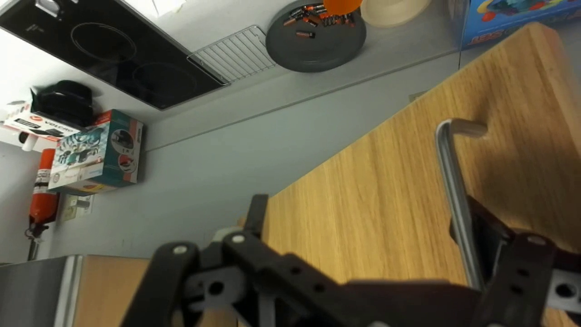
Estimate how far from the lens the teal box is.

Somewhere near 111 cm.

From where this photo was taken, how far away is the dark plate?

The depth is 90 cm.

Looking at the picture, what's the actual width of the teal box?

32 cm or so.

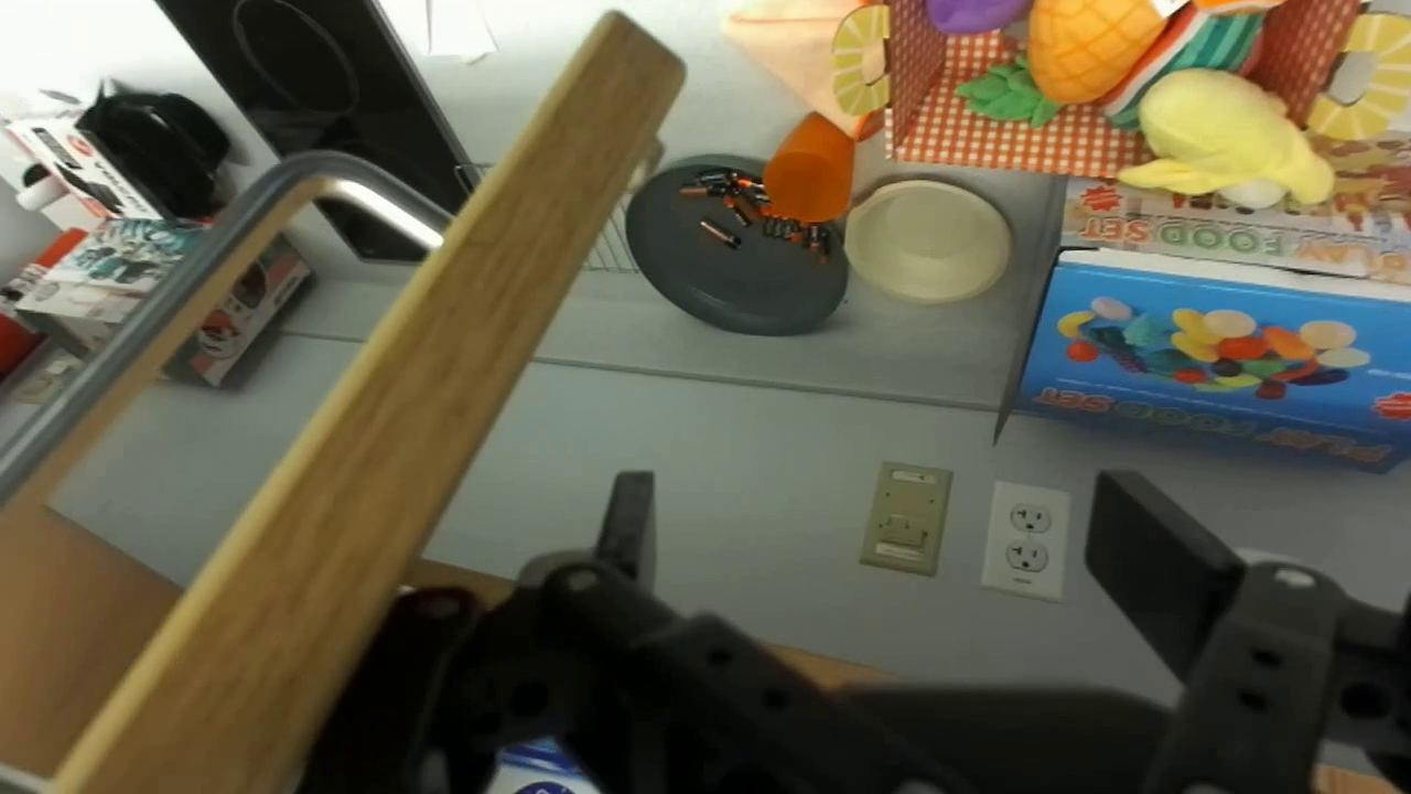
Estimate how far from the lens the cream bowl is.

Somewhere near 82 cm.

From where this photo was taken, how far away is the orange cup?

The depth is 72 cm.

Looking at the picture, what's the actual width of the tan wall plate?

7 cm or so.

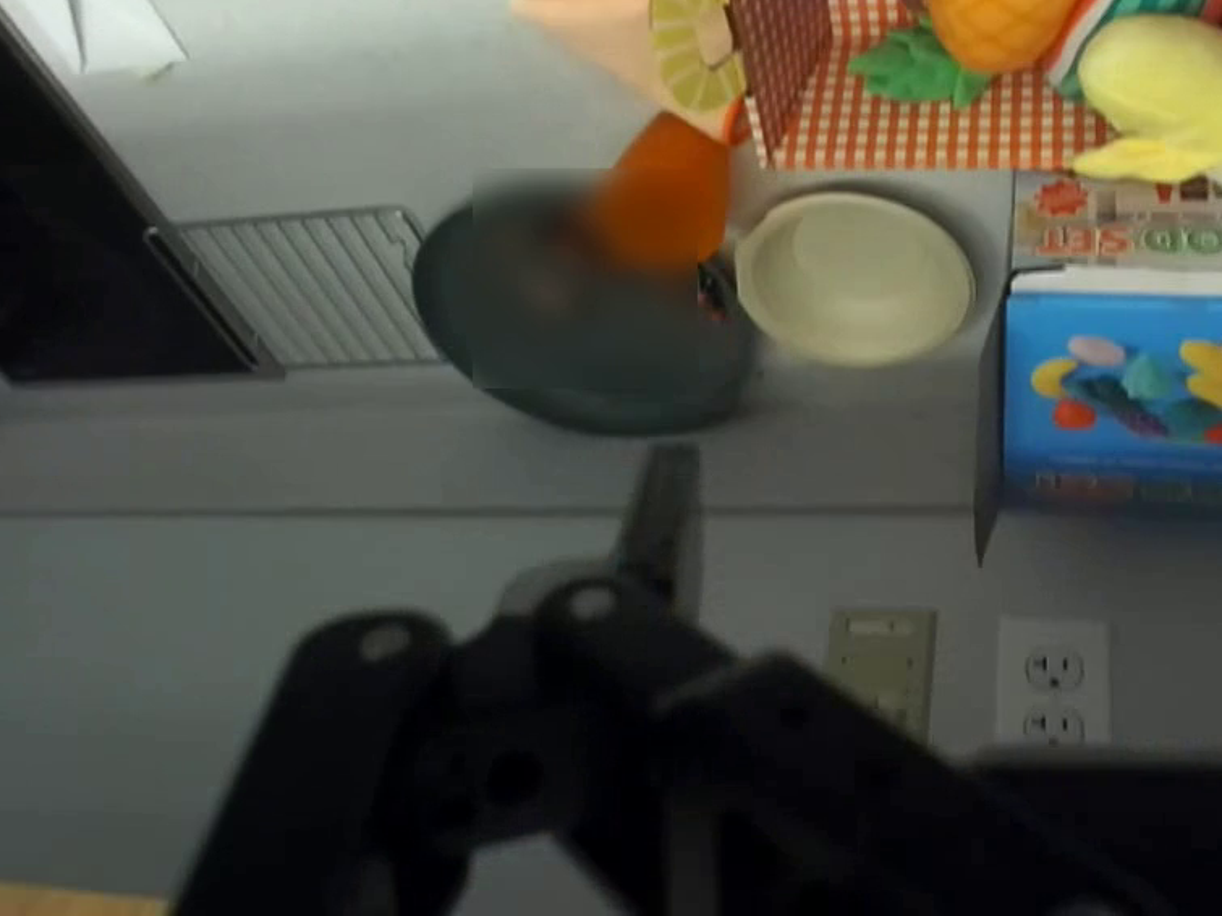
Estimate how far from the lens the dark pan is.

Somewhere near 93 cm.

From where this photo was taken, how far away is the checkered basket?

The depth is 64 cm.

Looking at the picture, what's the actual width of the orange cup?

8 cm or so.

